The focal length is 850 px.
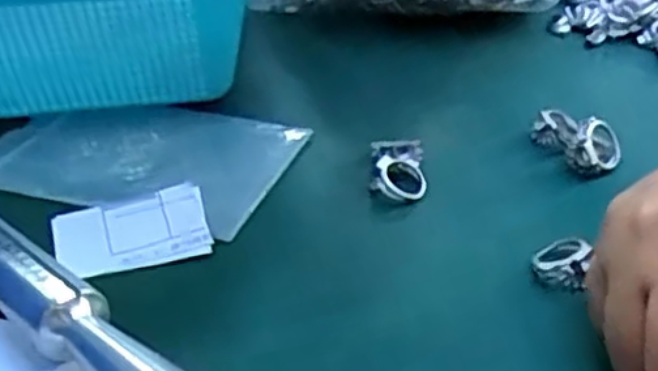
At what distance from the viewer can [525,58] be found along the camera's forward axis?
17.07 inches

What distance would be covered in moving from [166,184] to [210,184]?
0.02 meters

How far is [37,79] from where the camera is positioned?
1.235 feet

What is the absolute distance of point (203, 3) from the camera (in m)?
0.35

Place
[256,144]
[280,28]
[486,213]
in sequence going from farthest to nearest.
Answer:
[280,28]
[256,144]
[486,213]

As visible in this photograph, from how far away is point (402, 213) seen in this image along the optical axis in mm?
334

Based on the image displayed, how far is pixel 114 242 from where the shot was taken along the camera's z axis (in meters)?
0.32

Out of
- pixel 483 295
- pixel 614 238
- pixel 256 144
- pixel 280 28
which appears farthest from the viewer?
pixel 280 28

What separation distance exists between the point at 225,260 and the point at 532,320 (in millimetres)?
112

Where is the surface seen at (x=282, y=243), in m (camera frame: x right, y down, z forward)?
(-0.017, 0.022, 0.323)

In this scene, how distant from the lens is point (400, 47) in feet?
1.46

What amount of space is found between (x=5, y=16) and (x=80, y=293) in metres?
0.13

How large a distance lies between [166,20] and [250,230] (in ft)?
0.31

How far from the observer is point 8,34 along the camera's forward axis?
1.160 ft

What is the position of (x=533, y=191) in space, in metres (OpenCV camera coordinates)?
(0.082, 0.002, 0.339)

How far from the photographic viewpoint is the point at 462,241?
318 millimetres

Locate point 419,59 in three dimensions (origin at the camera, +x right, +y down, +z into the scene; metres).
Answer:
(0.046, -0.064, 0.432)

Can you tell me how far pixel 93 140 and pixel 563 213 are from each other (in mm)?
202

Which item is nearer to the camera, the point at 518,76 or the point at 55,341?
the point at 55,341

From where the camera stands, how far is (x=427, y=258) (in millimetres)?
312

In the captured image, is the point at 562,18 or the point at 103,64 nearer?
the point at 103,64

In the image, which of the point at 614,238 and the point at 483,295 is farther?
the point at 483,295

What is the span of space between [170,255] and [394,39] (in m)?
0.19
